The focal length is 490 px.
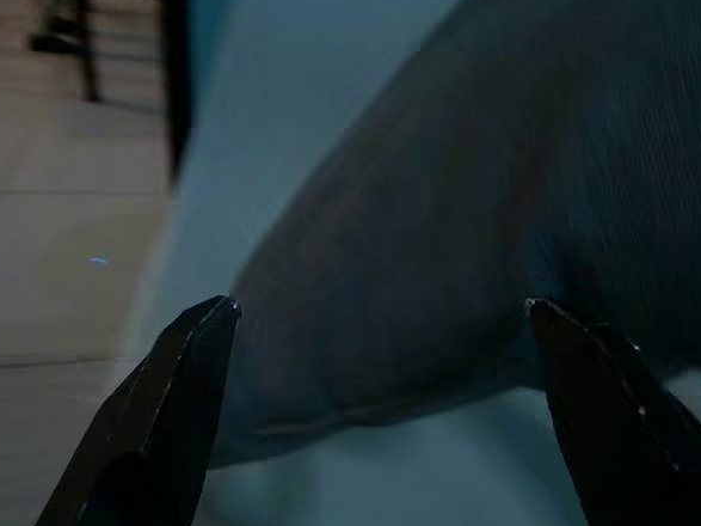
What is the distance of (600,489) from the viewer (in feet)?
0.267

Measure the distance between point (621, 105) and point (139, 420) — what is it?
0.338 ft

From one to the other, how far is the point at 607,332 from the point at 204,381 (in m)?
0.073

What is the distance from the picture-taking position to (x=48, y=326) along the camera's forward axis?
831 millimetres

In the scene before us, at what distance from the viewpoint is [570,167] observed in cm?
9.9

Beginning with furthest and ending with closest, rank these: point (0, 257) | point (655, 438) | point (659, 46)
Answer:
point (0, 257) > point (659, 46) > point (655, 438)

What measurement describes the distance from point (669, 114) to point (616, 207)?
1.9 cm

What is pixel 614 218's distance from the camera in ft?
0.315

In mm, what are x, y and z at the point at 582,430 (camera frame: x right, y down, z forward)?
(41, 30, 86)

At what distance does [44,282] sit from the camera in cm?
86.1

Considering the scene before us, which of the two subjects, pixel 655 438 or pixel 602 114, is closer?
pixel 655 438

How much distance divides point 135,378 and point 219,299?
0.096ft

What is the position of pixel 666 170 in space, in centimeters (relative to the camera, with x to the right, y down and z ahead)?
(6.0, -1.8, 9.2)

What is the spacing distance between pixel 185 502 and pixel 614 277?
0.090m

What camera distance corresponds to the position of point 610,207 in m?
0.096

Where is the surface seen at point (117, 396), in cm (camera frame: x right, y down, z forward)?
(-3.7, 2.1, 7.6)

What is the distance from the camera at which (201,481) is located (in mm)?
89

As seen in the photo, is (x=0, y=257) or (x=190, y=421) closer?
(x=190, y=421)

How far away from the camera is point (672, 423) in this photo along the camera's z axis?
7.0 centimetres

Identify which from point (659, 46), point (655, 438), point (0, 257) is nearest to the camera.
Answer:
point (655, 438)

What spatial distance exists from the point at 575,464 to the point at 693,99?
0.070 meters

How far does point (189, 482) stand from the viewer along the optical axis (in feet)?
0.272

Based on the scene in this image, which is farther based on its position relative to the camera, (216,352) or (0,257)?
(0,257)
